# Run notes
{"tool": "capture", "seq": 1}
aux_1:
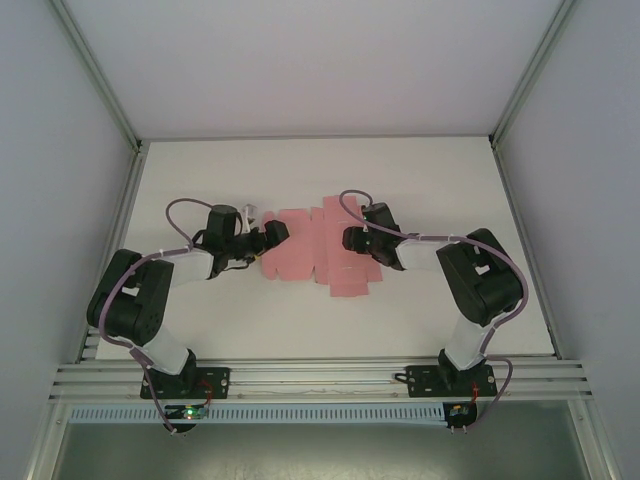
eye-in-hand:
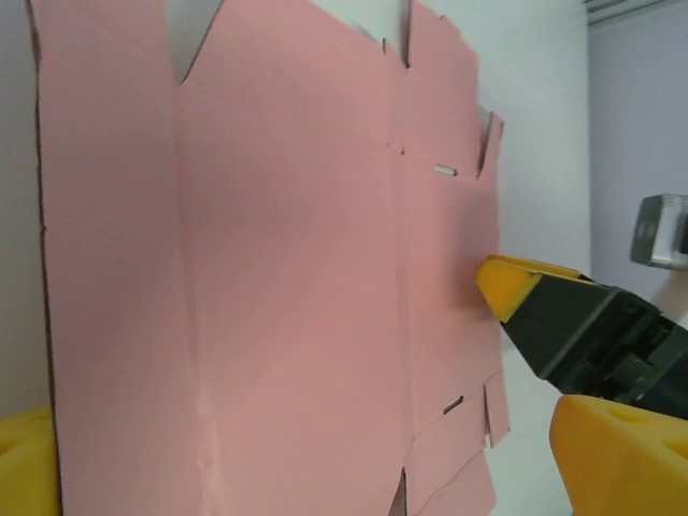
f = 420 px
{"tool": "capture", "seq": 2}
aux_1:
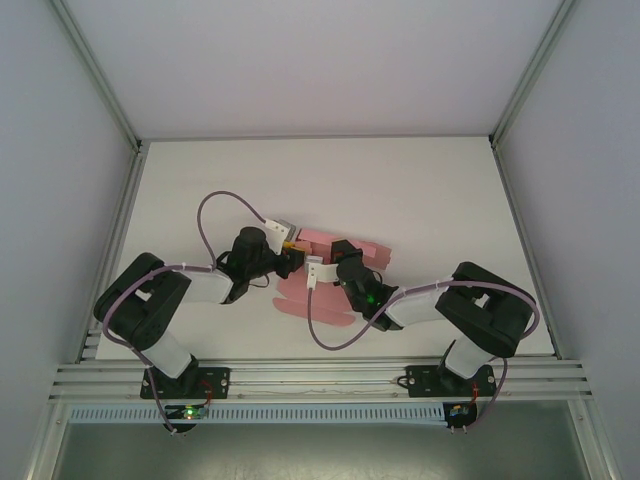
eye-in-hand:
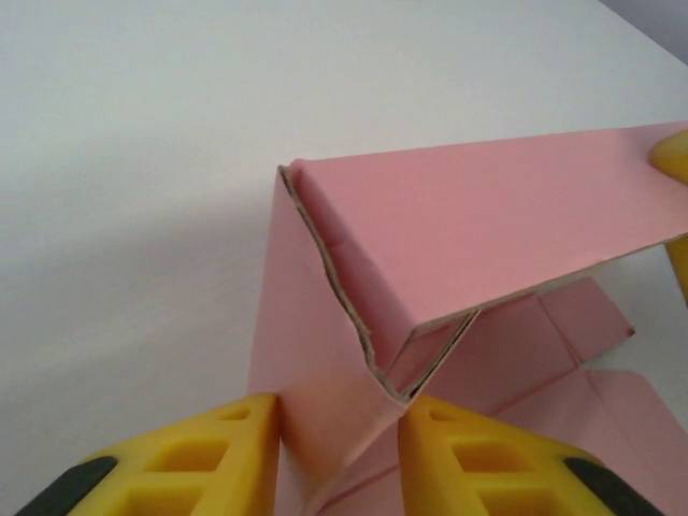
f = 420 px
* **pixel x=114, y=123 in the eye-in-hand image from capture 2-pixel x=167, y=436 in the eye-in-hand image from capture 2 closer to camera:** Pixel x=167, y=436 in the eye-in-hand image from capture 2
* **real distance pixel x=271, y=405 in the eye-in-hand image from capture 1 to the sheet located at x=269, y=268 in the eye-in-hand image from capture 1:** 2 inches
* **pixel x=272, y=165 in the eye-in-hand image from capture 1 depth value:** 6 inches
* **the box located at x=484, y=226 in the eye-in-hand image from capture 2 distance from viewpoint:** 3 inches
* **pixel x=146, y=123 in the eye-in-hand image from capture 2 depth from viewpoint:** 8 inches
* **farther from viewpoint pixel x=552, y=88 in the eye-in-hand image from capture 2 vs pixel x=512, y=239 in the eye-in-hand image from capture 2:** Pixel x=552, y=88 in the eye-in-hand image from capture 2
